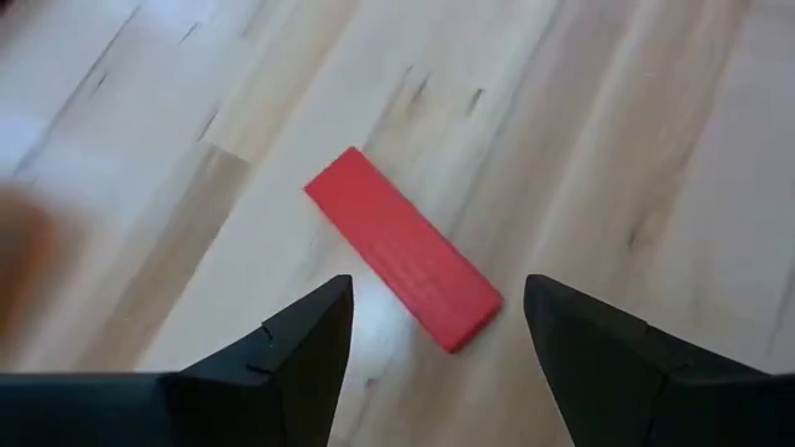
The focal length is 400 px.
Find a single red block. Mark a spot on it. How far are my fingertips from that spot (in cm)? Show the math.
Where the fingertips would meet: at (438, 297), depth ≈ 11.0 cm
Single red block: at (400, 262), depth ≈ 15.7 cm
Forward = object depth - fingertip depth = 15.7 - 11.0 = 4.7 cm
Right of the fingertips ≈ -1.0 cm
Down from the fingertips ≈ -0.5 cm
Distance = √(forward² + right² + down²) = √(4.7² + (-1.0)² + (-0.5)²) = 4.8 cm
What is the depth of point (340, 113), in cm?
19.5
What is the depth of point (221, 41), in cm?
21.9
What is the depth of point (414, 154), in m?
0.183
